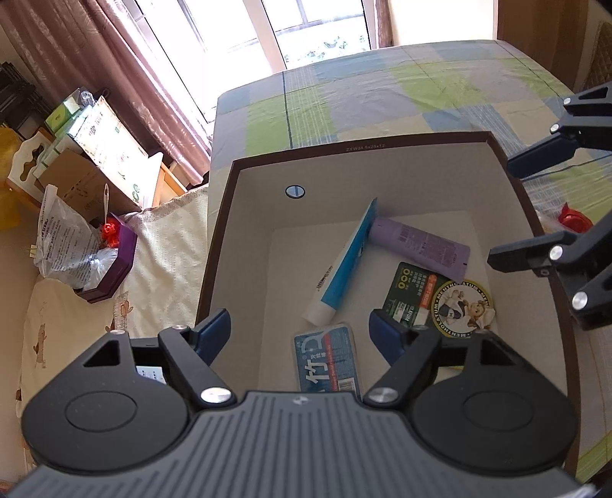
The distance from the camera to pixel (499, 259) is 124 millimeters.
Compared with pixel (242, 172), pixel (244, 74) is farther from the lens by 1287 millimeters.
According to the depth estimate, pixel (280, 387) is 252 millimeters from the camera.
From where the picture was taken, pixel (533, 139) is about 317 millimeters away.
